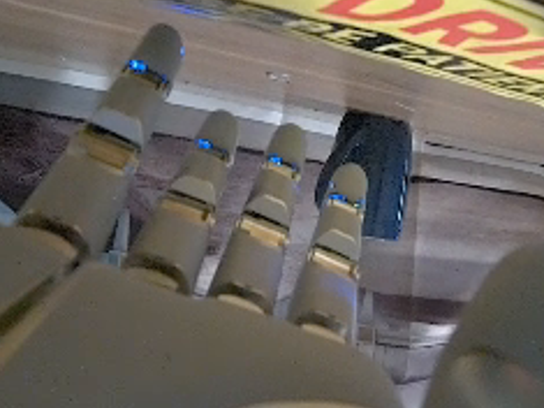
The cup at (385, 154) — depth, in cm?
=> 46.2 centimetres.
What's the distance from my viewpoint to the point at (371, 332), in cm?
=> 76.3 centimetres.
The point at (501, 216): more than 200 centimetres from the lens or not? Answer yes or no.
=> No.
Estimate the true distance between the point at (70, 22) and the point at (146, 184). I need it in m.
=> 0.408 metres.
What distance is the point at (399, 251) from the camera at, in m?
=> 0.776 metres.
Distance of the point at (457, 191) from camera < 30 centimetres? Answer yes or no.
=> No.
